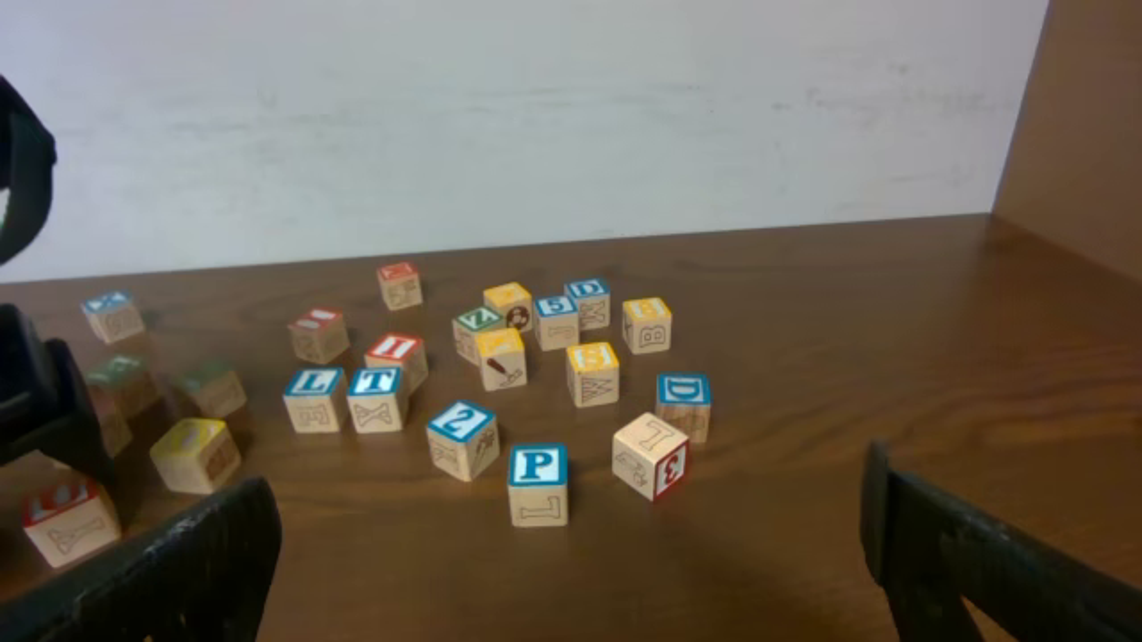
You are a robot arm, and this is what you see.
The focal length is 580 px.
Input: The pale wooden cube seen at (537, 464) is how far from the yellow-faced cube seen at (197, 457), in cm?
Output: 18.7
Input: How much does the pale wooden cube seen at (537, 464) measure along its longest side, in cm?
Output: 4.1
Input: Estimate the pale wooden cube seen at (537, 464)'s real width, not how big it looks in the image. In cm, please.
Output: 2.9
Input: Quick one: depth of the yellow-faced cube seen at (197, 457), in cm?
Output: 31.3
